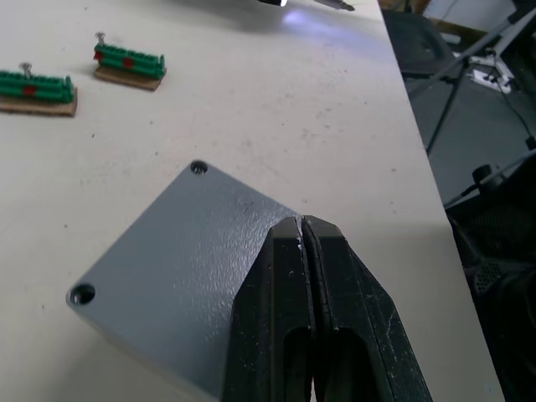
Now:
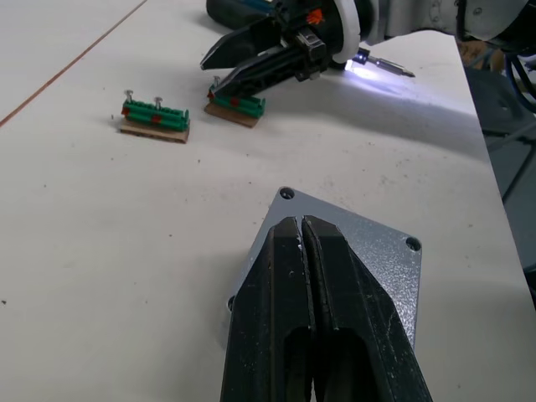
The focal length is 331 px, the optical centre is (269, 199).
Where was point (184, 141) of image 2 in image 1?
[72, 115]
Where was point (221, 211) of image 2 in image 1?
[124, 190]
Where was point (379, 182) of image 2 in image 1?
[300, 136]
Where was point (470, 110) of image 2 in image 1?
[388, 51]
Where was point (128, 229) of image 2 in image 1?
[8, 228]
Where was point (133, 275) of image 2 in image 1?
[20, 282]
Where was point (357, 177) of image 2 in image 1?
[276, 134]
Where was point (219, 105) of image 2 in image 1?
[111, 68]
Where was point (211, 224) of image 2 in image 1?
[113, 207]
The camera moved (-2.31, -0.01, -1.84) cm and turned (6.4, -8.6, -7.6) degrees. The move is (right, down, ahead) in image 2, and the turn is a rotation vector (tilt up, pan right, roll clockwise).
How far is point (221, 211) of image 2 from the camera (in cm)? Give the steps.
Match in image 1: (124, 190)
Lens distortion: small
With the camera's turn undone = (124, 190) rotated by (-6.4, 8.6, 7.6) degrees = (180, 212)
Parallax in x = 180 - 221 = -41 px
Pixels from centre = 180 - 269 = -89 px
Depth = (focal length * move right - pixels from centre * move ahead) / parallax = (331 * (-2.31) - (-89) * (-1.84)) / (-41) = (-764.61 - 163.76) / (-41) = -928.37 / (-41) = 22.6 cm
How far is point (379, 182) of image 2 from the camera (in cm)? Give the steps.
Match in image 1: (300, 136)
Lens distortion: small
With the camera's turn undone = (300, 136) rotated by (-6.4, 8.6, 7.6) degrees = (356, 180)
Parallax in x = 356 - 379 = -23 px
Pixels from centre = 356 - 269 = 87 px
Depth = (focal length * move right - pixels from centre * move ahead) / parallax = (331 * (-2.31) - 87 * (-1.84)) / (-23) = (-764.61 - (-160.08)) / (-23) = -604.53 / (-23) = 26.3 cm
